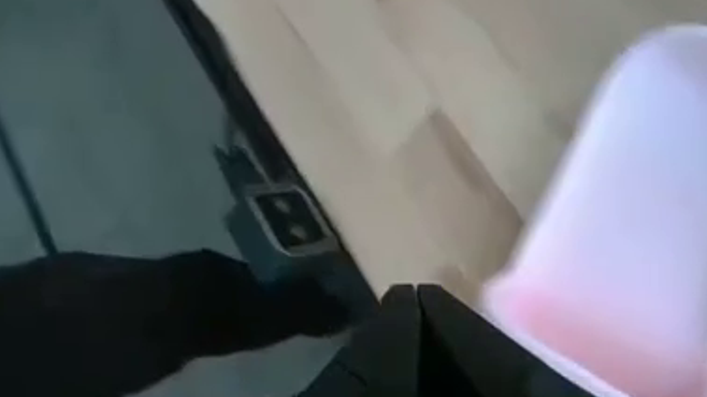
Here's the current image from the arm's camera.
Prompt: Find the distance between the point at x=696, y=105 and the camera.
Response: 9.3 in or so.

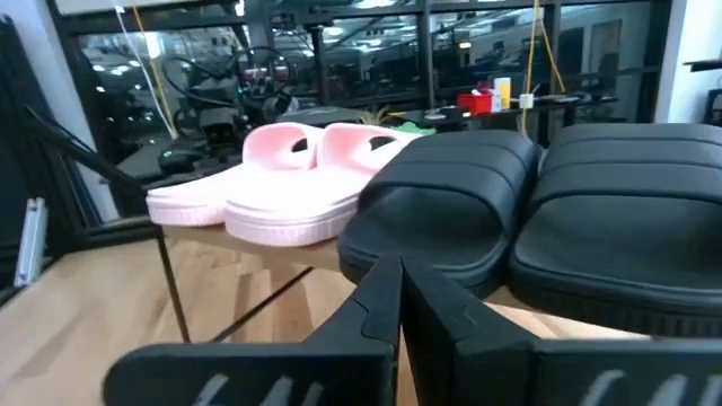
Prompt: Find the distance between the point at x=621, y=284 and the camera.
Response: 4.6 in or so.

